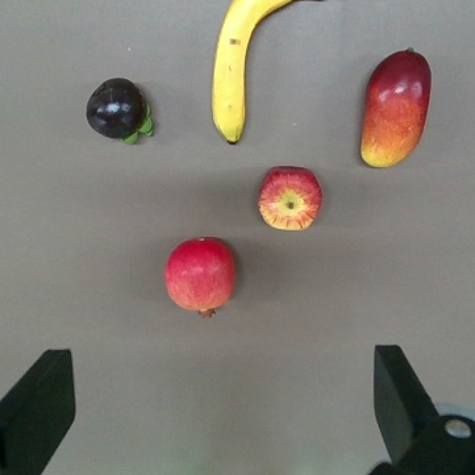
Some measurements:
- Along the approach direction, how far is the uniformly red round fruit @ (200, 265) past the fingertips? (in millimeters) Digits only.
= 360
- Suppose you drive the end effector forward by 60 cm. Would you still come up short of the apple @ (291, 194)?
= No.
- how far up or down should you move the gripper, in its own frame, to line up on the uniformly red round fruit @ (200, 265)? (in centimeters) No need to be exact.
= 7 down
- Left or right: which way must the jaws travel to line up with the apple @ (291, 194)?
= right
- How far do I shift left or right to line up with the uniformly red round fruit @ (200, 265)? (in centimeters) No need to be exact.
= 5 to the left
